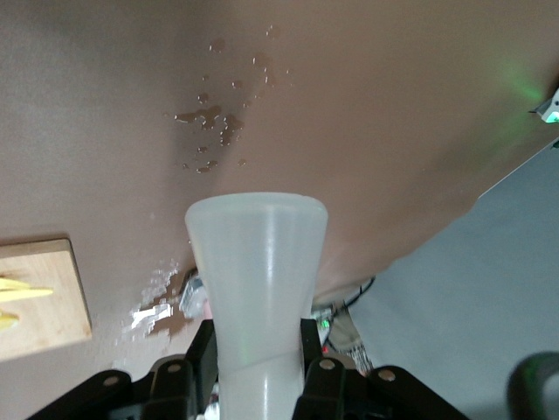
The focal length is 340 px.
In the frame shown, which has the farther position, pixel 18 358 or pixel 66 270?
pixel 18 358

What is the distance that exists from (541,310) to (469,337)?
1.145ft

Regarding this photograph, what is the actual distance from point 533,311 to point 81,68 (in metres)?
1.566

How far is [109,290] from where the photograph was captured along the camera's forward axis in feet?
1.712

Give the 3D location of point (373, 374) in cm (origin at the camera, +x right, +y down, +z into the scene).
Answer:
(3.0, 5.3, 10.9)

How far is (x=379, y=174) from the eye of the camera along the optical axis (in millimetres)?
508

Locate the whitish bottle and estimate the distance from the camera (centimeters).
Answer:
(258, 262), 13.8 centimeters

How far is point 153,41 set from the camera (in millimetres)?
226

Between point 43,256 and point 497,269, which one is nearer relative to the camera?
point 43,256

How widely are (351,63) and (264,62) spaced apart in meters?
0.084

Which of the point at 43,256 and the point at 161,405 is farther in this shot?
the point at 43,256

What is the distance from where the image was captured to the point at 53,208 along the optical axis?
0.329m

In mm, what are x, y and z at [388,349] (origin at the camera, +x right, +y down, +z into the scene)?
(607, 786, 1916)

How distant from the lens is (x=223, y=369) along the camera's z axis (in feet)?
0.465

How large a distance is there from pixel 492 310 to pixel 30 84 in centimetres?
163.8

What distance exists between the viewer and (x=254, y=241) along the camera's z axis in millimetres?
138

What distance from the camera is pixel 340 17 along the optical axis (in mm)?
260

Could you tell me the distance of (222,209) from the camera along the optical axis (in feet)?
0.468
